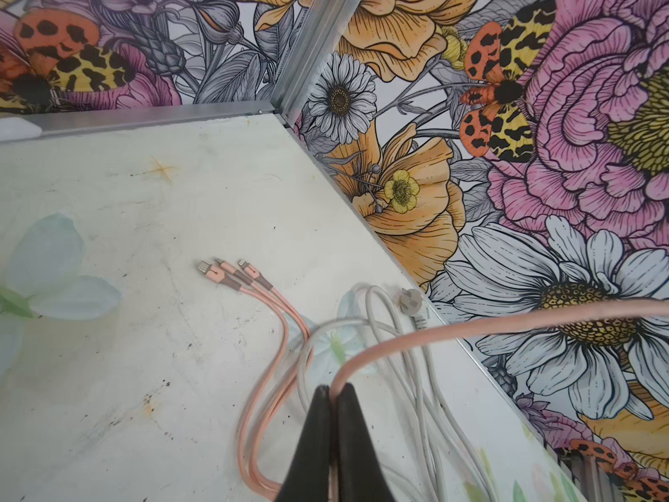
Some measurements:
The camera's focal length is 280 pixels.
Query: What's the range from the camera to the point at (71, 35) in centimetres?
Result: approximately 23 centimeters
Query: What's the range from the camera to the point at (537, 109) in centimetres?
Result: approximately 32 centimeters
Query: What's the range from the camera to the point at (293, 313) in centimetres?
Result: approximately 28 centimeters
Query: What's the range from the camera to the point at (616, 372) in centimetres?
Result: approximately 38 centimeters
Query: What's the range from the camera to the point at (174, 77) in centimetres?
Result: approximately 32 centimeters
